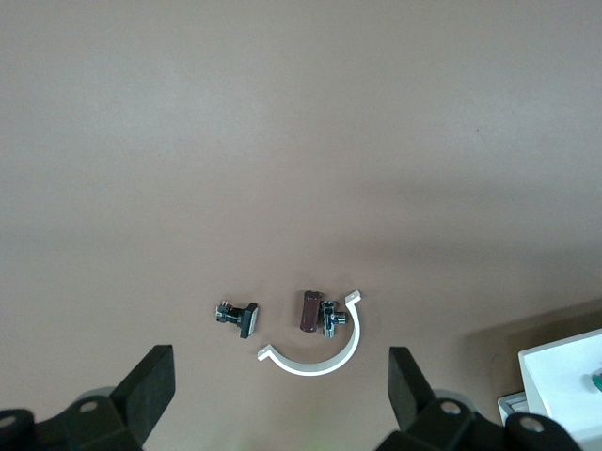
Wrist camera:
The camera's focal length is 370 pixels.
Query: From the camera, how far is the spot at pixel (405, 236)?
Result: 57.6 cm
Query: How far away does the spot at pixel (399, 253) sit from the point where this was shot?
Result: 58.3 cm
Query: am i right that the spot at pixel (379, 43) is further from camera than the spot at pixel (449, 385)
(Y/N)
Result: N
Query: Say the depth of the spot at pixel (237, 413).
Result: 65.0 cm
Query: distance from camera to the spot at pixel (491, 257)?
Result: 58.5 cm
